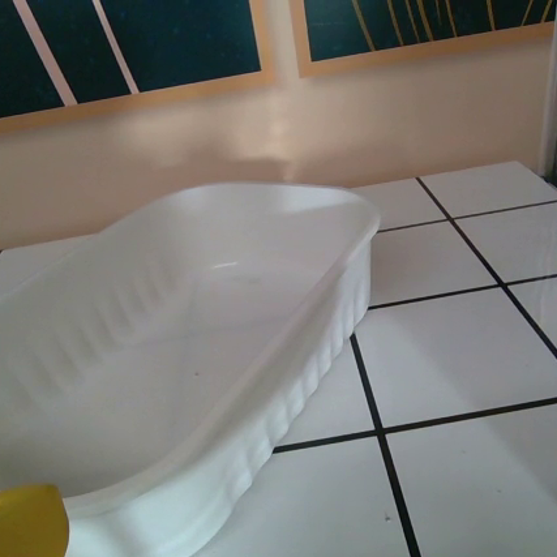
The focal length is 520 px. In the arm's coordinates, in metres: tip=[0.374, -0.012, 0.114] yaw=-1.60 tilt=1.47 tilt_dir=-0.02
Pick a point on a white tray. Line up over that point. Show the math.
White tray: pixel (148, 378)
Spot straight below the gripper: below the picture
Error right in the picture ~ -0.106 m
Error up in the picture ~ 0.172 m
Picture right, in the arm's axes = (cos(yaw), sin(yaw)) = (cos(-1.60), sin(-1.60)) = (-0.029, -1.000)
Picture up, in the arm's axes = (-sin(yaw), cos(yaw)) = (1.000, -0.029)
Move = error right * picture right + error up * picture up = -0.106 * (-0.029, -1.000) + 0.172 * (1.000, -0.029) = (0.175, 0.101) m
Target = tip + move = (0.374, -0.012) + (0.175, 0.101) = (0.549, 0.089) m
Length of the move = sqrt(0.175**2 + 0.101**2) = 0.202 m
Already lined up (within 0.02 m)? 0.202 >= 0.02, so no
